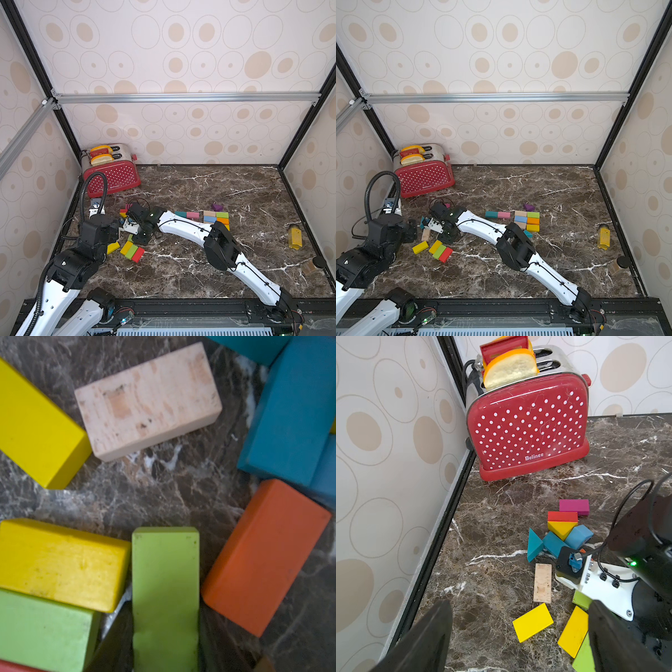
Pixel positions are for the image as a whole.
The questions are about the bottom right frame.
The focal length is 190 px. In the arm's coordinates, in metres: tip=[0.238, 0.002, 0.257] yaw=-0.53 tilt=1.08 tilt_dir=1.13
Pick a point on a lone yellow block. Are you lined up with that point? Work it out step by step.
Lone yellow block: pixel (532, 622)
Going straight down, the gripper lands at: (543, 631)
Error right in the picture ≈ -0.015 m
Error up in the picture ≈ 0.011 m
Picture right, in the arm's axes = (cos(yaw), sin(yaw)) = (cos(-0.53), sin(-0.53)) = (0.863, -0.506)
Picture up, in the arm's axes = (-sin(yaw), cos(yaw)) = (0.506, 0.863)
Move = error right × picture right + error up × picture up = -0.015 × (0.863, -0.506) + 0.011 × (0.506, 0.863) = (-0.007, 0.017) m
Target = tip + move = (0.238, 0.002) + (-0.007, 0.017) = (0.231, 0.019) m
Distance to move = √((-0.007)² + 0.017²) = 0.018 m
Lined up (within 0.02 m)? 0.018 < 0.02, so yes
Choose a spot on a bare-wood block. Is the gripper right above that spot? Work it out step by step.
Bare-wood block: pixel (543, 583)
Going straight down, the gripper lands at: (543, 631)
Error right in the picture ≈ 0.006 m
Error up in the picture ≈ 0.066 m
Picture right, in the arm's axes = (cos(yaw), sin(yaw)) = (cos(-0.53), sin(-0.53)) = (0.863, -0.506)
Picture up, in the arm's axes = (-sin(yaw), cos(yaw)) = (0.506, 0.863)
Move = error right × picture right + error up × picture up = 0.006 × (0.863, -0.506) + 0.066 × (0.506, 0.863) = (0.039, 0.054) m
Target = tip + move = (0.238, 0.002) + (0.039, 0.054) = (0.277, 0.056) m
Distance to move = √(0.039² + 0.054²) = 0.067 m
Lined up (within 0.02 m)? 0.067 ≥ 0.02, so no
